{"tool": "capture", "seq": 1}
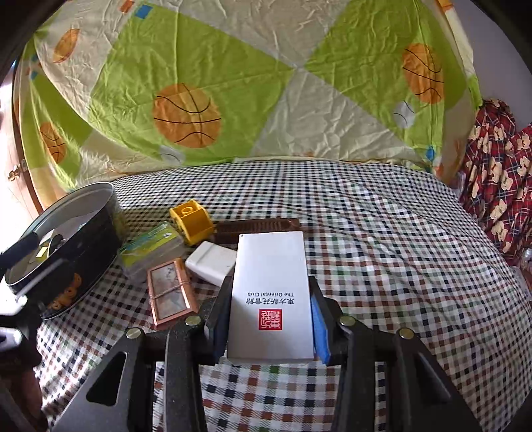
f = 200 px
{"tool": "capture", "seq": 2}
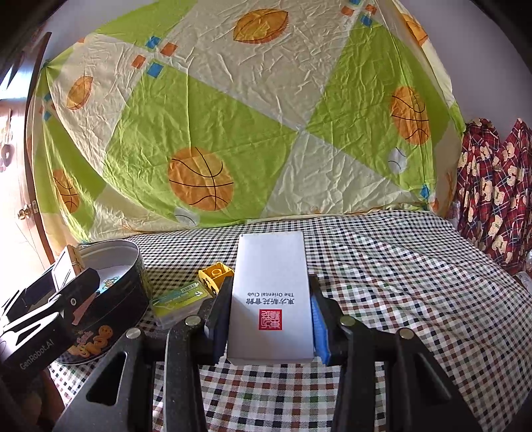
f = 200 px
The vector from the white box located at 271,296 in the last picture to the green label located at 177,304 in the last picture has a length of 16.9 centimeters.
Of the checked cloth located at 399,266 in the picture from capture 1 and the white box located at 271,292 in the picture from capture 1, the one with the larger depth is the checked cloth.
